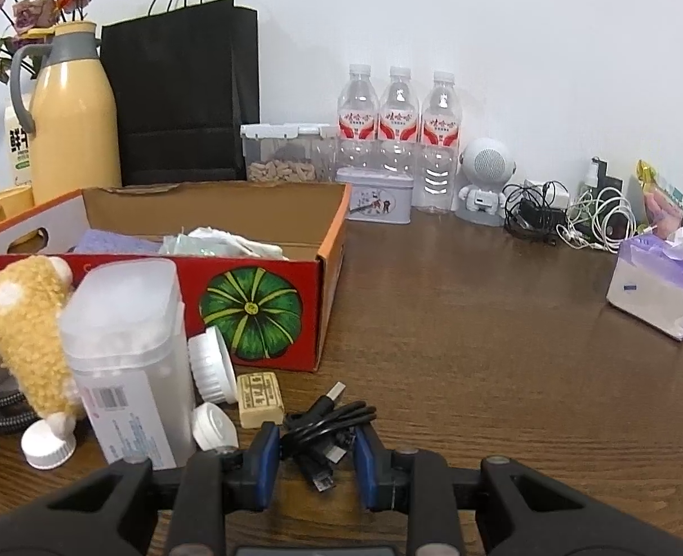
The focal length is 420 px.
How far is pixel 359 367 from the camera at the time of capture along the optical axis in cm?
25.0

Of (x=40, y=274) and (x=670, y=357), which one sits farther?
(x=670, y=357)

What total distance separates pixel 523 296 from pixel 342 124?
377 mm

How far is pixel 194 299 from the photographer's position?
22.3cm

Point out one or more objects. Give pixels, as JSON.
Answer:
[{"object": "clear plastic container", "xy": [130, 354]}, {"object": "water bottles", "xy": [398, 123]}]

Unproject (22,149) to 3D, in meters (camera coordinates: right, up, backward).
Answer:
(-0.519, 0.236, -0.525)

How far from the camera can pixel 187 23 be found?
502mm

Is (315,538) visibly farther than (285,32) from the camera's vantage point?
No

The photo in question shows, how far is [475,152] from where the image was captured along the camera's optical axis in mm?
584

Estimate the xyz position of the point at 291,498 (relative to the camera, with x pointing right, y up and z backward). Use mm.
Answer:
(-20, -91, -156)

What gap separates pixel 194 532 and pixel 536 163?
0.71 meters

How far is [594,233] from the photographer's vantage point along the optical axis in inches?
22.12

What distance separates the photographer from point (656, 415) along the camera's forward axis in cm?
21.0

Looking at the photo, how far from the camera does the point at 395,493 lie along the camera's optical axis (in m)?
0.09

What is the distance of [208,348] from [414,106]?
1.749ft

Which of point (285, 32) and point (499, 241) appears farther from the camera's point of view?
point (285, 32)

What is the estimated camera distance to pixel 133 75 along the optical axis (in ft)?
1.78

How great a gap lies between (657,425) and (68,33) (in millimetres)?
743
